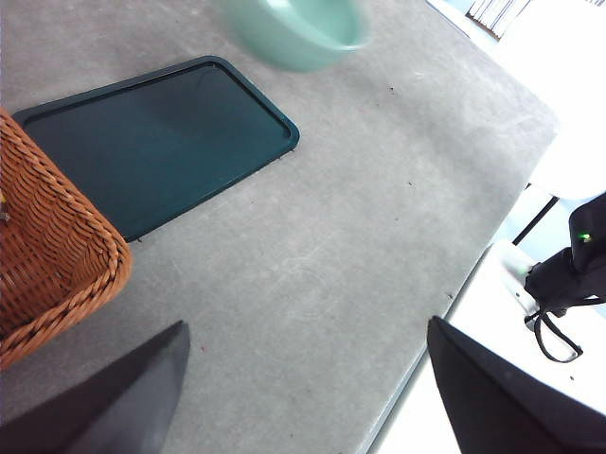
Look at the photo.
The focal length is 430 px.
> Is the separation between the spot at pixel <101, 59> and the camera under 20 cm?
no
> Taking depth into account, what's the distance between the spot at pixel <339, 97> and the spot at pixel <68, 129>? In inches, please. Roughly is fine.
~14 in
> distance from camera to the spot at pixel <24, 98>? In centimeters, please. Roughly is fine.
41 cm from the camera.
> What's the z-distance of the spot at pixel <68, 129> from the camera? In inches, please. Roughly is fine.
Its depth is about 16 in.
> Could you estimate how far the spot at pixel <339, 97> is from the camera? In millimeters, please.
It's 618 mm away.
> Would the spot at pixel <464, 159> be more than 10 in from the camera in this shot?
yes
